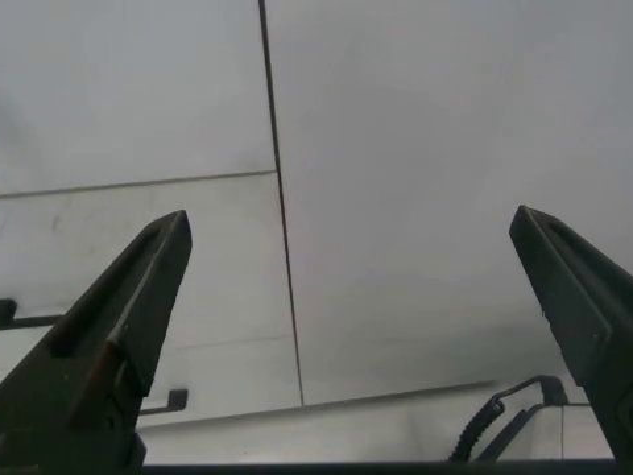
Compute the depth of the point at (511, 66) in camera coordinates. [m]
0.221
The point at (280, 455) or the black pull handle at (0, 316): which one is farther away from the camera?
point at (280, 455)
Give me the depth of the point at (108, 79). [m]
0.202
